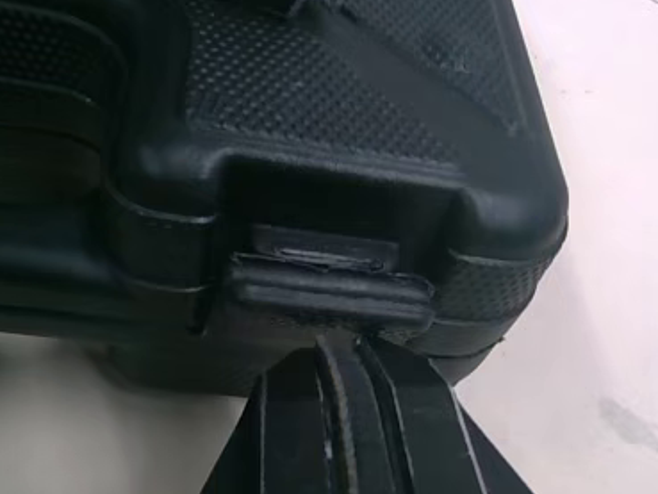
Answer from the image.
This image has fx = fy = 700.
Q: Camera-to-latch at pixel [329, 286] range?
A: 3.8 inches.
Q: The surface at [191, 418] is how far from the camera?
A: 4.8 inches.
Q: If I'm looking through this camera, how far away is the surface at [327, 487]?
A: 2.4 inches.
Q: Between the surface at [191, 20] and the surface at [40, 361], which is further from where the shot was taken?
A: The surface at [40, 361].
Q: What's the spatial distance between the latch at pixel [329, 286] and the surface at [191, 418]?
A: 1.7 inches.
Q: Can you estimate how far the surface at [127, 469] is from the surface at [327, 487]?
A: 2.6 inches.
